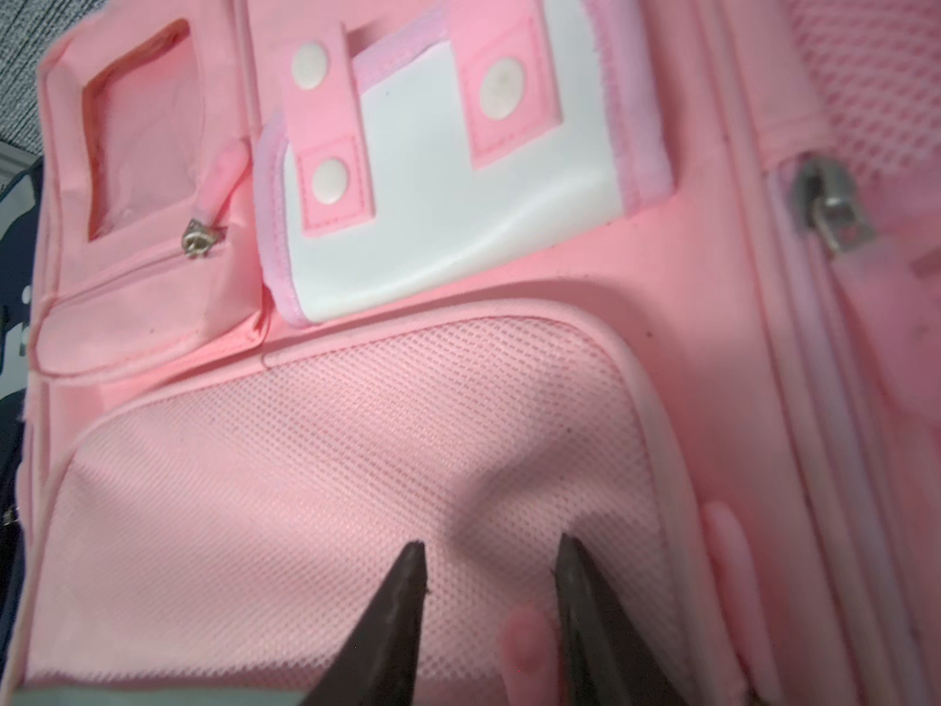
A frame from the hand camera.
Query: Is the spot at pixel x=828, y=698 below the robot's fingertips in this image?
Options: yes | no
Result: yes
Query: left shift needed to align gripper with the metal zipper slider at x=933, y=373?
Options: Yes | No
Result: No
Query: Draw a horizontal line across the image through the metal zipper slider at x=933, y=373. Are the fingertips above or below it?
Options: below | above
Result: below
